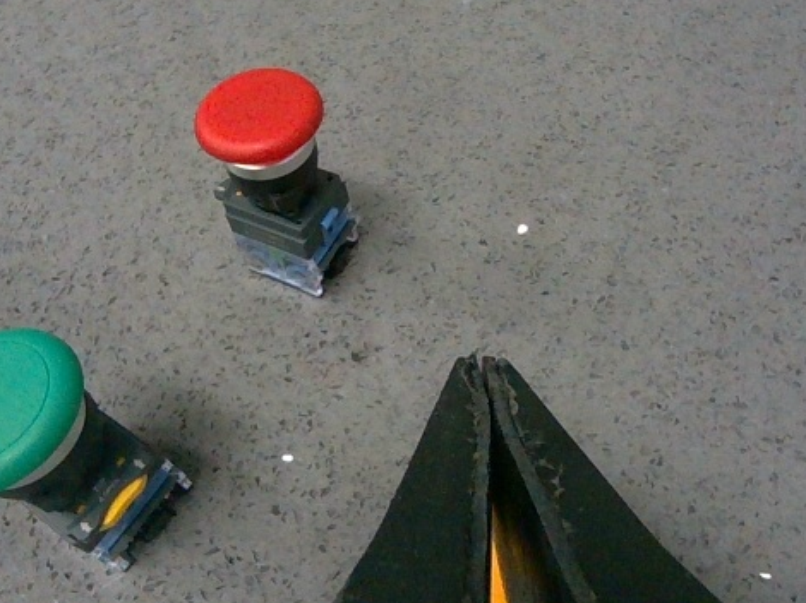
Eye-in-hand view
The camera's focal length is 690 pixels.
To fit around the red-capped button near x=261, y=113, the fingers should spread 38 millimeters.
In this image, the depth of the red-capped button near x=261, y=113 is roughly 207 millimeters.
